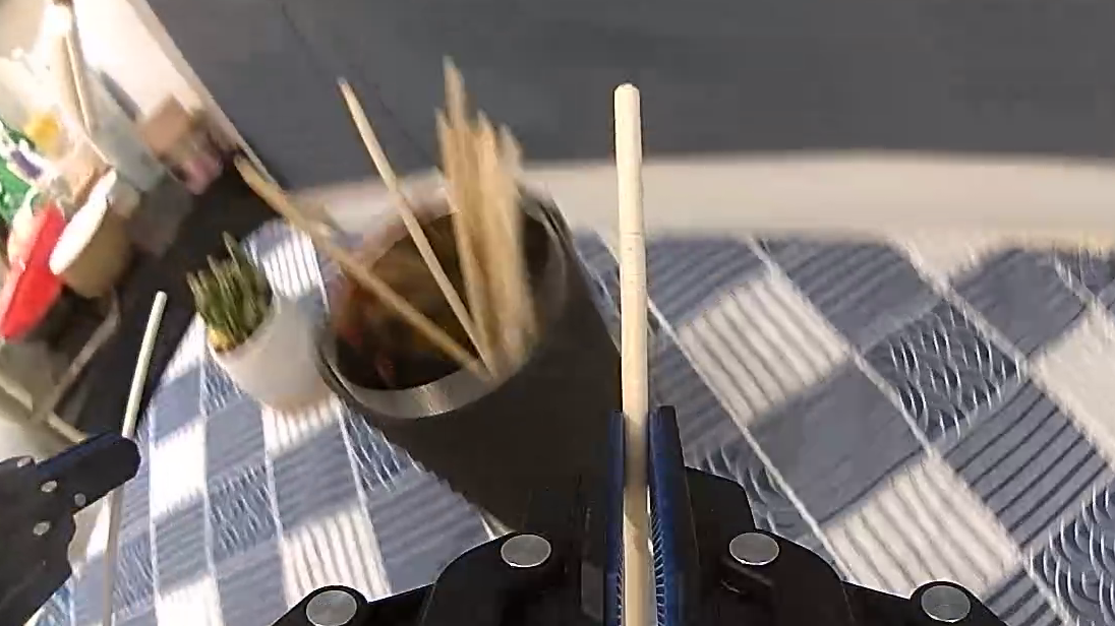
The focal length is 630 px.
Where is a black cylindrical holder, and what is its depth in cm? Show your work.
Pixel: (513, 442)
Endpoints: (399, 446), (604, 321)
Size in pixels = √((604 - 399)² + (446 - 321)²) = 240 px
Physical size ≈ 8.7 cm
Depth = focal length × physical size / size in pixels = 630 × 8.7 / 240 = 22.8 cm
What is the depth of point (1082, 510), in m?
0.22
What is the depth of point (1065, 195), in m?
0.33
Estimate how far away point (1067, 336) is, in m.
0.27
